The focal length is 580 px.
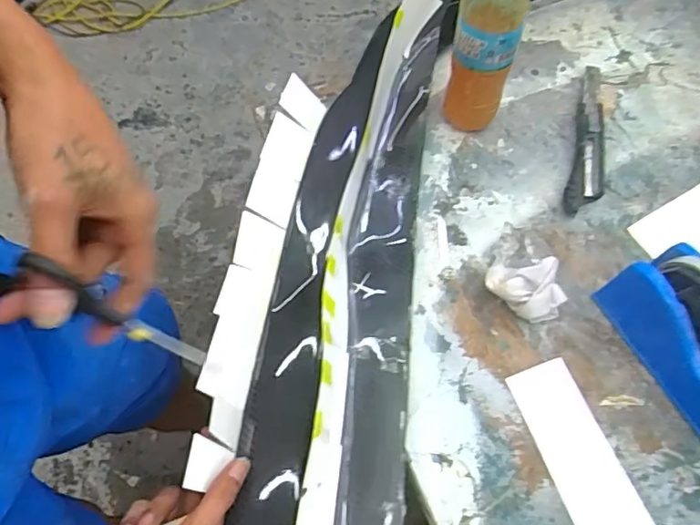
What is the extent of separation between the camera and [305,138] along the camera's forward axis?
0.610 meters

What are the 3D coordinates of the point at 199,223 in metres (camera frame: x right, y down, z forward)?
(-0.393, -0.101, 1.499)

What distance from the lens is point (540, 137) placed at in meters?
0.654

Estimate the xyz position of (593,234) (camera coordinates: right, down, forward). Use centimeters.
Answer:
(25.2, -2.9, 59.4)

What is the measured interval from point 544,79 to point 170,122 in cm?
123.2

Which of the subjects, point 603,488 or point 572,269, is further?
point 572,269

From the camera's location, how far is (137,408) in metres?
0.662

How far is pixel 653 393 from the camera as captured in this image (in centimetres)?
52.0

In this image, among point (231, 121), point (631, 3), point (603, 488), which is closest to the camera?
point (603, 488)

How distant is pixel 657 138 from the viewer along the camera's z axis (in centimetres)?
64.8

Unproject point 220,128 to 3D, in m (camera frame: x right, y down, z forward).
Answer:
(-0.371, -0.384, 1.643)

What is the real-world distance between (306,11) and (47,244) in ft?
5.671

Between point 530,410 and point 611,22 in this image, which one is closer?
point 530,410

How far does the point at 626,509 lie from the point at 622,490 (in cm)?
1.5

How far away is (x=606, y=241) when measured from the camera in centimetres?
59.4

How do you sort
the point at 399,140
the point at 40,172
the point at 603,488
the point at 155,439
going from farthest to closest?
the point at 155,439 → the point at 399,140 → the point at 603,488 → the point at 40,172

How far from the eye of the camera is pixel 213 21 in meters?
1.834

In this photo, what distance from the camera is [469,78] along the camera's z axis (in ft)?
1.975

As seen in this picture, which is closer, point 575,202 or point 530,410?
point 530,410

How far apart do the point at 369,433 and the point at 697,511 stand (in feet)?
0.913

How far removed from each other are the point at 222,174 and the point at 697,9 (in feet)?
3.779

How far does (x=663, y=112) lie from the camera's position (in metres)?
0.663

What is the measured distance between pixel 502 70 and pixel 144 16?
167.0cm
